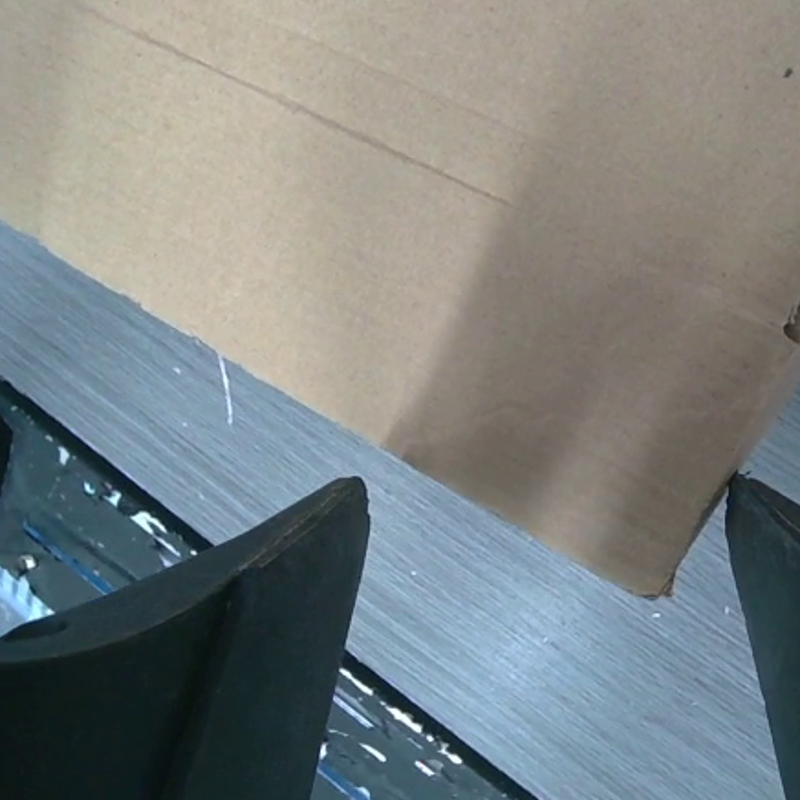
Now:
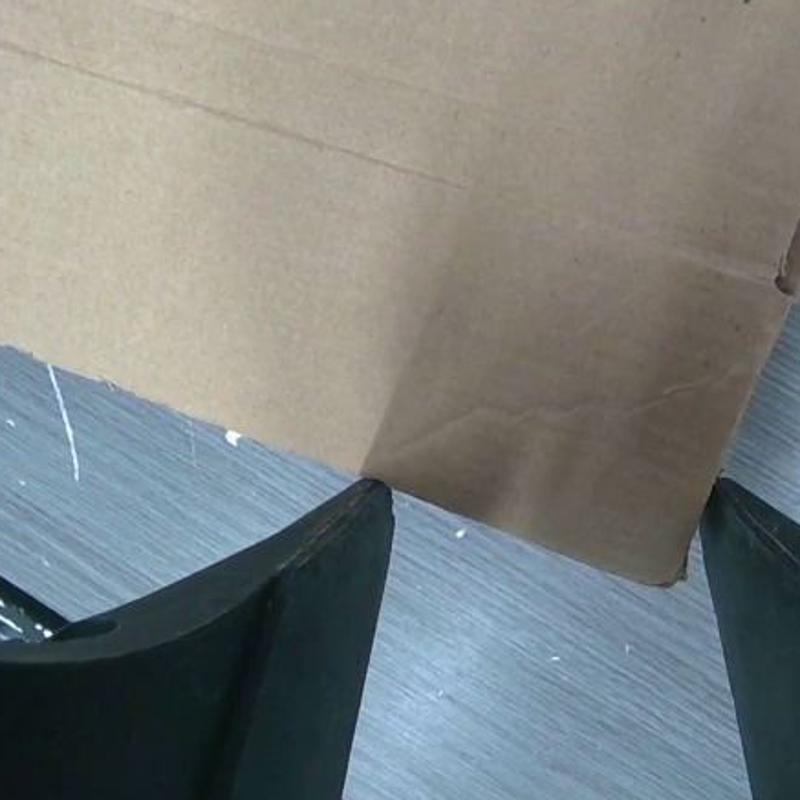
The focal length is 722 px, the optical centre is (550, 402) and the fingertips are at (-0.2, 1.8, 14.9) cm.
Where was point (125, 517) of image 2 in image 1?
[270, 459]
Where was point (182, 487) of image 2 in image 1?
[320, 435]
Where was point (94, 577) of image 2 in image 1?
[241, 512]
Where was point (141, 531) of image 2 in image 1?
[283, 473]
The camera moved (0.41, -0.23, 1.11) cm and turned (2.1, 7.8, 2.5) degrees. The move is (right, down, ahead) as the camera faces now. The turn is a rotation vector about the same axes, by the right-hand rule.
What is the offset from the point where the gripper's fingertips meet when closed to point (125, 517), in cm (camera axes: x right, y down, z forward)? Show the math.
Same point in image 1: (270, 459)
Lens distortion: small, but the parallax is too slight for a reliable depth
Depth by eye ≈ 25.1 cm
Right of the camera ≈ -15.0 cm
Down from the camera ≈ 4.1 cm
From the fingertips = (right, down, depth) − fingertips = (-15.0, 4.1, 25.1) − (-0.2, 1.8, 14.9) = (-14.8, 2.3, 10.2) cm
Is that point where the fingertips would close? no
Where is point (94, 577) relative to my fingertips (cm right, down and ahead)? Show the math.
Same point in image 1: (241, 512)
Lens distortion: small, but the parallax is too slight for a reliable depth
Depth by eye ≈ 26.4 cm
Right of the camera ≈ -16.9 cm
Down from the camera ≈ 6.5 cm
From the fingertips = (right, down, depth) − fingertips = (-16.9, 6.5, 26.4) − (-0.2, 1.8, 14.9) = (-16.7, 4.7, 11.5) cm
Is that point where the fingertips would close? no
